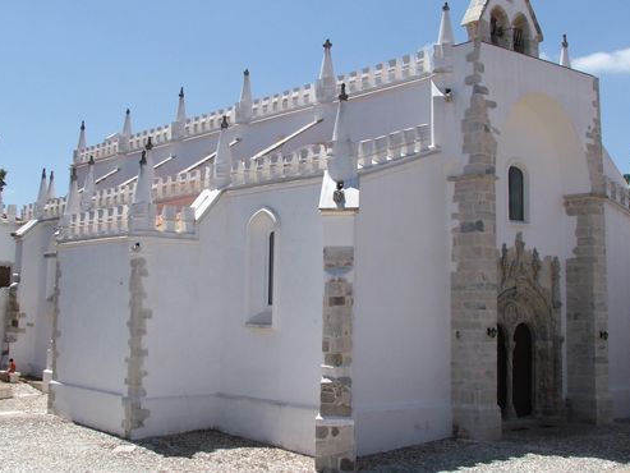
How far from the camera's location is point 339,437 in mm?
15480

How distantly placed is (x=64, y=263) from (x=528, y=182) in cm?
1356

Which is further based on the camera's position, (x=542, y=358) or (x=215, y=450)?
(x=542, y=358)

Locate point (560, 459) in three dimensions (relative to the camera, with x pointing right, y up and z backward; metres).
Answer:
(5.23, -4.76, -16.48)

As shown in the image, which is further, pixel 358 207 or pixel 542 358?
pixel 542 358

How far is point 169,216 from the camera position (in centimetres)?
1942

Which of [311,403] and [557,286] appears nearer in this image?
[311,403]

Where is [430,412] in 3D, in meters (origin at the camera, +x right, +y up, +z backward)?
(2.69, -4.13, -17.97)

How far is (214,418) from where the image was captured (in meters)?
19.5

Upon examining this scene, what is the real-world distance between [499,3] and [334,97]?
18.1 feet

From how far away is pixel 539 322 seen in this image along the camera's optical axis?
2137cm

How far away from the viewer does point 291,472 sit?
15443 millimetres

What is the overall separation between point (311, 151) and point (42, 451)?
30.8 ft

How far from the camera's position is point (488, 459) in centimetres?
1632

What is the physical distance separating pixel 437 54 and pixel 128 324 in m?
10.6

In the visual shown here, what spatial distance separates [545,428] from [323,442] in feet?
24.8

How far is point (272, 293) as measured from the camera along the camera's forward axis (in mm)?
18814

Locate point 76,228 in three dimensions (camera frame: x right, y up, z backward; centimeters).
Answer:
(-702, 24, -2191)

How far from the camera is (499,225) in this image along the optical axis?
66.0ft

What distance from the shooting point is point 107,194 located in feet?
84.9

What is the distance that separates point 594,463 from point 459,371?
11.8 ft
